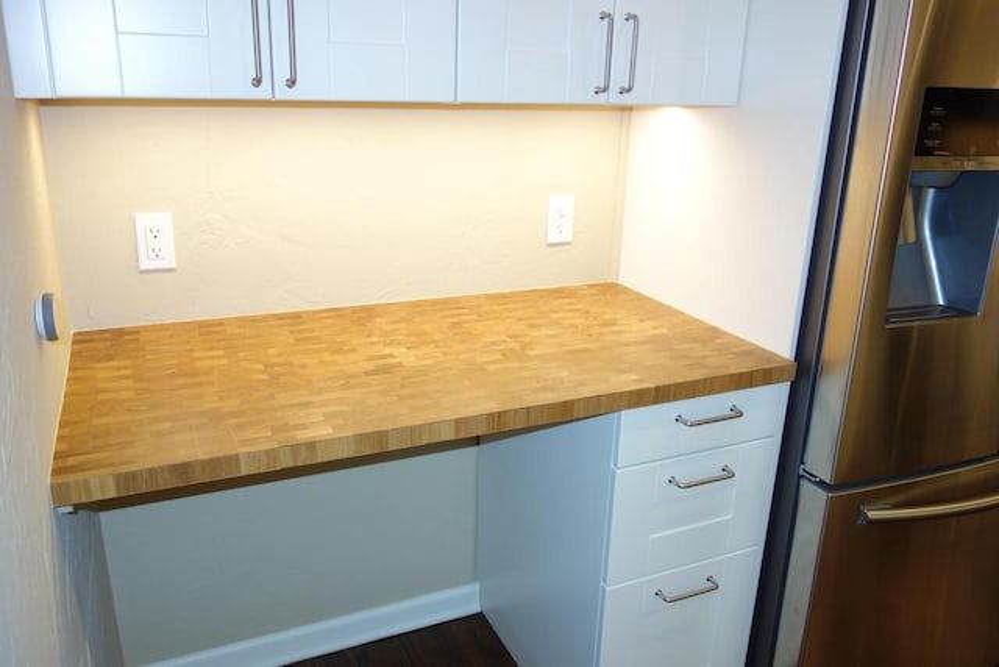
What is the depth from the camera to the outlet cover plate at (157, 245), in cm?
157.8
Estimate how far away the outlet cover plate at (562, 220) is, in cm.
196.3
